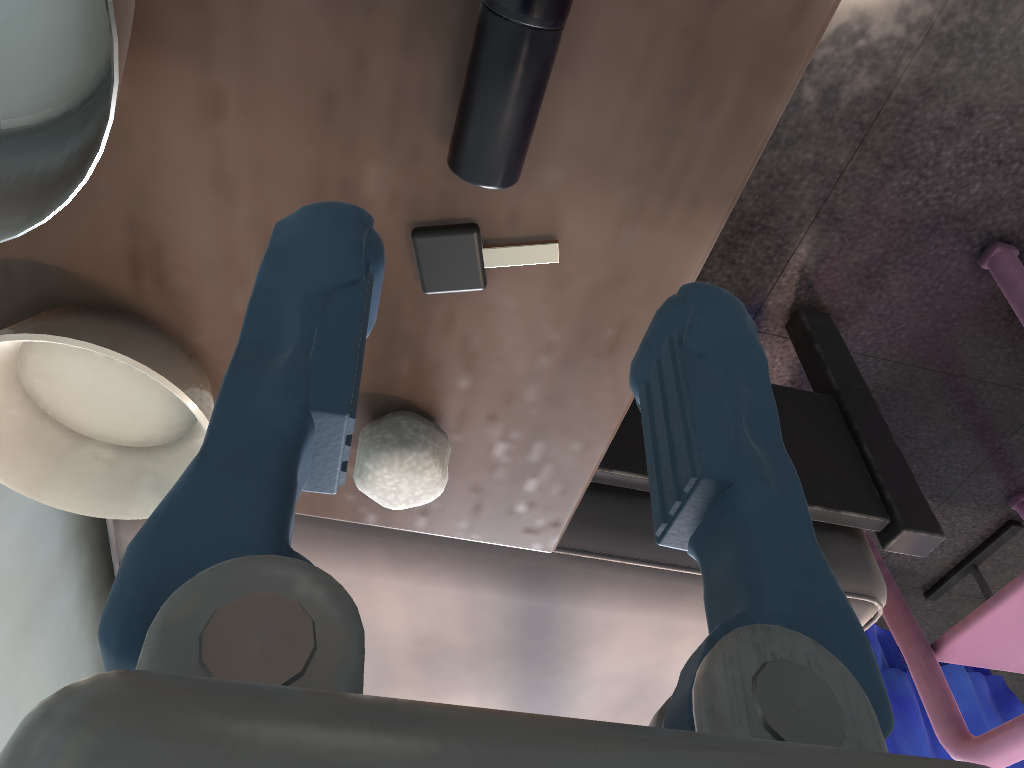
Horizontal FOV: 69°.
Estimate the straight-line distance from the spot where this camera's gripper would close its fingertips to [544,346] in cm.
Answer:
12.4

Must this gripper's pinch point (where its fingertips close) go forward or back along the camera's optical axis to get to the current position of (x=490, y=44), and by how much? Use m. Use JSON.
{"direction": "forward", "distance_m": 0.043}

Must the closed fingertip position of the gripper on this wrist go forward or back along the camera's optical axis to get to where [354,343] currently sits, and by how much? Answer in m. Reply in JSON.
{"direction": "back", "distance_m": 0.028}

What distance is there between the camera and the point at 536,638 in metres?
0.892

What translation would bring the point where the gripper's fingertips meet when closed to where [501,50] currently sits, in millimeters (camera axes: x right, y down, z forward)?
(-3, -60, 42)

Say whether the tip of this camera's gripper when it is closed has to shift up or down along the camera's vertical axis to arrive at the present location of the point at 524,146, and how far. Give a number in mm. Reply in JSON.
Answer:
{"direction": "up", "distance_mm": 45}

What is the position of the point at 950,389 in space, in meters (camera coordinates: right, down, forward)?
(0.777, 0.010, 1.330)

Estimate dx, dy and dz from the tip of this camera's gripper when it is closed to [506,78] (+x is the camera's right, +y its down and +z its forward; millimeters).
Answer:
(-2, -56, 46)

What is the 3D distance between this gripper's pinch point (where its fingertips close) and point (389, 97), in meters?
0.096

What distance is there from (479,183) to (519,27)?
38 mm

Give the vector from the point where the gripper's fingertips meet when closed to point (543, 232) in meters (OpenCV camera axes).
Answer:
(0.009, -0.031, 0.095)

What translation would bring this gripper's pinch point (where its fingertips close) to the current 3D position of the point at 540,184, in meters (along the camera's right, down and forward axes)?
(0.007, -0.042, 0.084)

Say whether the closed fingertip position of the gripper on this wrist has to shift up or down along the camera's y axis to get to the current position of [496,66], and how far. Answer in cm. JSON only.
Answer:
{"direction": "up", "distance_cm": 5.8}

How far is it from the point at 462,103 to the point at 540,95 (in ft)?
0.061

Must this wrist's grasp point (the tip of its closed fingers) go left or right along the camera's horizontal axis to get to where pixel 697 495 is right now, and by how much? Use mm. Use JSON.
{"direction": "right", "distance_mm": 23}

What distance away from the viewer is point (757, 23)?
0.179 metres

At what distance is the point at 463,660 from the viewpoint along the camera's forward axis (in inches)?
36.42

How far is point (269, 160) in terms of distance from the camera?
20.2cm

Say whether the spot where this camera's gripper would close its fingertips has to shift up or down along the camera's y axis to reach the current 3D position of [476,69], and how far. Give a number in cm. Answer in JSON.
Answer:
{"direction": "up", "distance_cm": 5.9}

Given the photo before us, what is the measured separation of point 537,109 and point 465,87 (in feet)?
0.058
